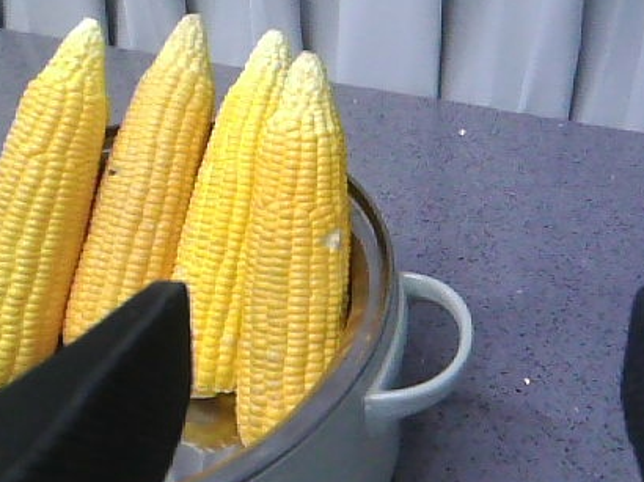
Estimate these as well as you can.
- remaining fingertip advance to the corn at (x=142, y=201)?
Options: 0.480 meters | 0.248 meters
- 0.248 meters
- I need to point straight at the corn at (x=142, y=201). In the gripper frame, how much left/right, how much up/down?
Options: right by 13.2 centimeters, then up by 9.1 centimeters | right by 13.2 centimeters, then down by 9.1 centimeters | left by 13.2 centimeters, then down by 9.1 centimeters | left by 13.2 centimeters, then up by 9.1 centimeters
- left by 13.2 centimeters, then down by 9.1 centimeters
